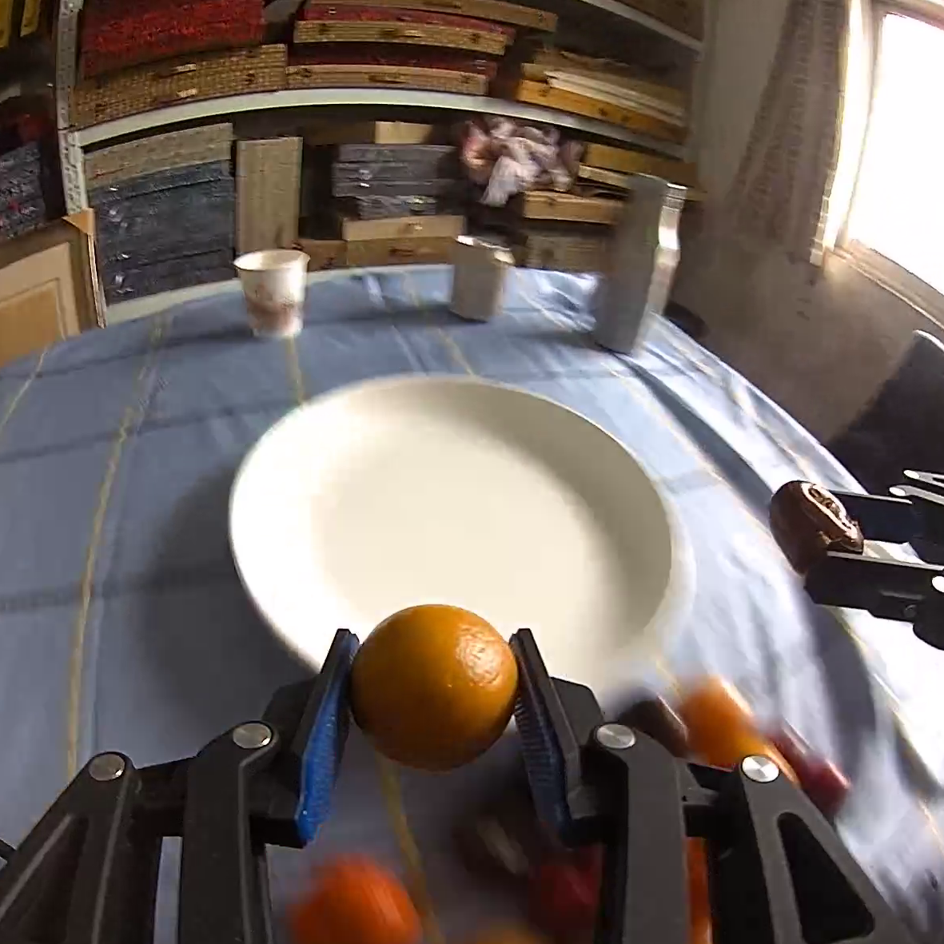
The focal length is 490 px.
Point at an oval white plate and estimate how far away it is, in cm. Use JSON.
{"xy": [388, 495], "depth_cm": 30.6}
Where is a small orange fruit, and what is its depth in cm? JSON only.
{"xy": [432, 675], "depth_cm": 8.9}
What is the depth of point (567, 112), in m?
1.023
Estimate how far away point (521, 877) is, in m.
0.154
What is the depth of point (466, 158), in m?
1.069
